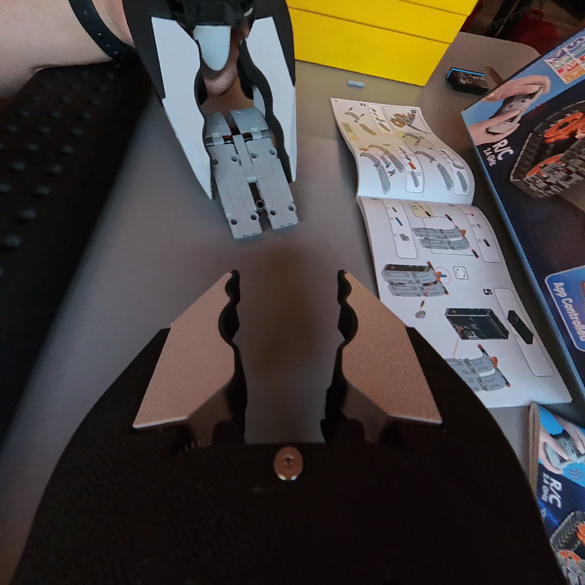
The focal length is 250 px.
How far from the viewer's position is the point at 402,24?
30.6 cm

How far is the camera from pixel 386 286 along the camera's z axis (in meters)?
0.191

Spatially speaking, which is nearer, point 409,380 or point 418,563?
point 418,563

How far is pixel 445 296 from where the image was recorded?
0.637ft

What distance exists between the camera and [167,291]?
0.552 ft

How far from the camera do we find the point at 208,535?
41 millimetres

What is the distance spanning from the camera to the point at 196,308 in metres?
0.101

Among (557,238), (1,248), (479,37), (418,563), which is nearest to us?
(418,563)

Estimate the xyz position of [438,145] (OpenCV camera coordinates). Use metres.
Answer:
(0.168, -0.169, 0.282)

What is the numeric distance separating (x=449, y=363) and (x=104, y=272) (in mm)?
245

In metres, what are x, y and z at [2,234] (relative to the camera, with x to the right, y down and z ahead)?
(-0.174, -0.035, 0.147)

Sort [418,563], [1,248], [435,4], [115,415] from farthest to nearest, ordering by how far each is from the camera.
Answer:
[435,4]
[1,248]
[115,415]
[418,563]

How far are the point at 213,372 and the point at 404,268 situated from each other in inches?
6.89

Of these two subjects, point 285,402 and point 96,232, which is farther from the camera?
point 96,232

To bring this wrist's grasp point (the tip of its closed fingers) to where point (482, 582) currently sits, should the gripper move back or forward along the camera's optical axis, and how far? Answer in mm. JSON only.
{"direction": "back", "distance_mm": 116}

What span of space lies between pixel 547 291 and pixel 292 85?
0.230 meters

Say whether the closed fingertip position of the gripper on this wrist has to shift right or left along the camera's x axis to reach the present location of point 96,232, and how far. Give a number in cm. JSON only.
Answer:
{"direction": "left", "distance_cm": 14.3}

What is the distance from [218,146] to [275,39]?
0.079 meters

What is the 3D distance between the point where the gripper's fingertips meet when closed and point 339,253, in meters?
0.067

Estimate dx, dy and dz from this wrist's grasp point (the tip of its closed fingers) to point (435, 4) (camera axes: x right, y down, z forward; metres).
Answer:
(0.169, -0.324, 0.134)

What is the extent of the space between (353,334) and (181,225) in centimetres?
16.7

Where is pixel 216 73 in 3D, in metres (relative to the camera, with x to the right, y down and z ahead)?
(-0.064, -0.183, 0.206)

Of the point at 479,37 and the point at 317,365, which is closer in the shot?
the point at 317,365

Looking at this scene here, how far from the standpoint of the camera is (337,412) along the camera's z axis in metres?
0.147

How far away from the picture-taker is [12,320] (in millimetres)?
130

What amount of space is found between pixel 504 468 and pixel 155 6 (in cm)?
25.8

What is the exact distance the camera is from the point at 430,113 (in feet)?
1.092
